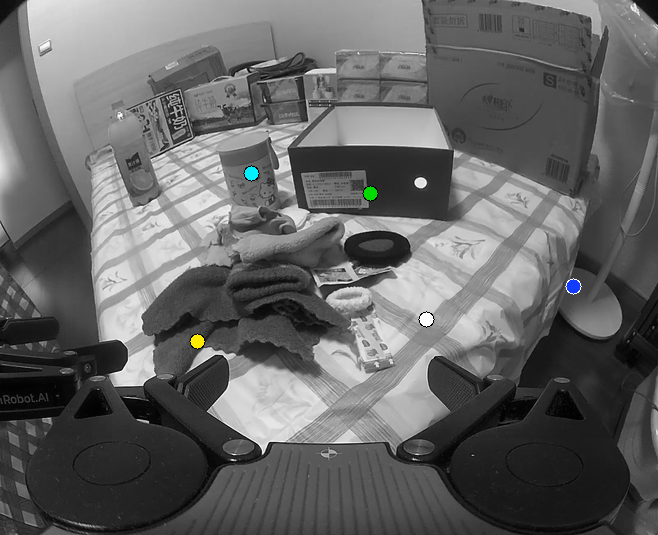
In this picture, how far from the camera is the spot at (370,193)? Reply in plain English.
Somewhere near 45.5 centimetres.
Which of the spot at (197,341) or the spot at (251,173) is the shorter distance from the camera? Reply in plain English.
Should be the spot at (197,341).
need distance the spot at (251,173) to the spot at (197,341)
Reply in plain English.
~27.5 centimetres
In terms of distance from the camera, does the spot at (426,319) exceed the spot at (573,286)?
no
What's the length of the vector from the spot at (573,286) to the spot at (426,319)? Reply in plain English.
Estimated: 100.0 centimetres.
